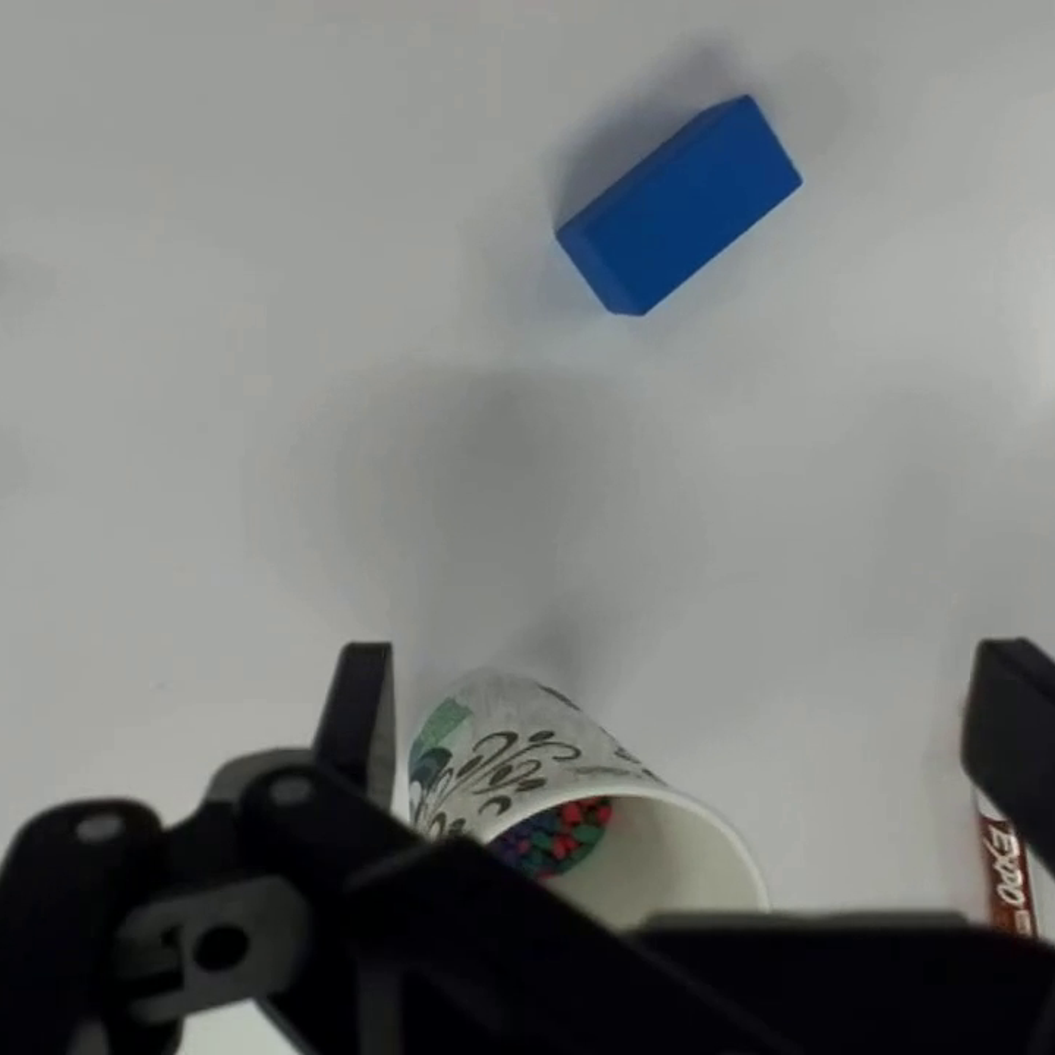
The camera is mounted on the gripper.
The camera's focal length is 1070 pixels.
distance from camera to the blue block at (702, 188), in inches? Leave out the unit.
11.4

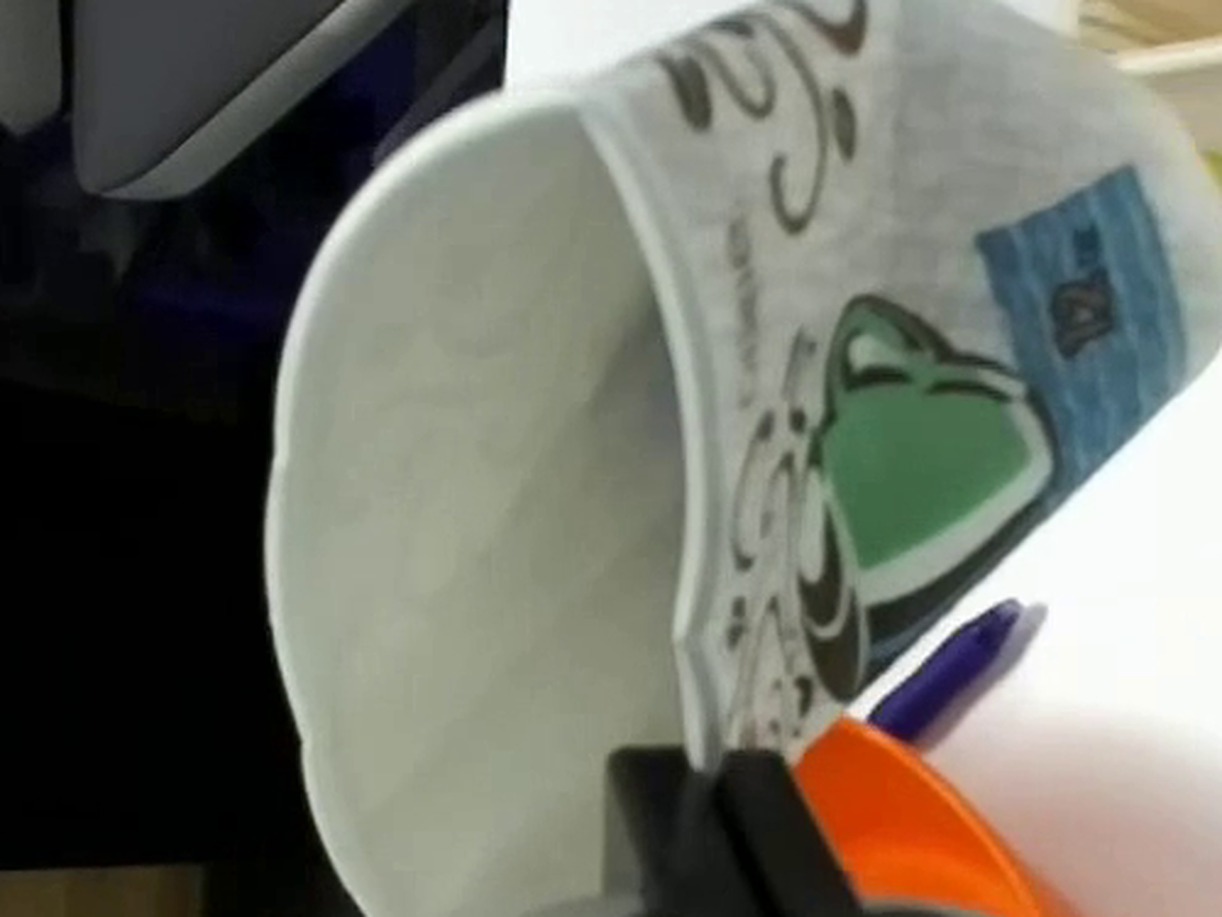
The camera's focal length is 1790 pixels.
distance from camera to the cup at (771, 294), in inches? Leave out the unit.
6.1

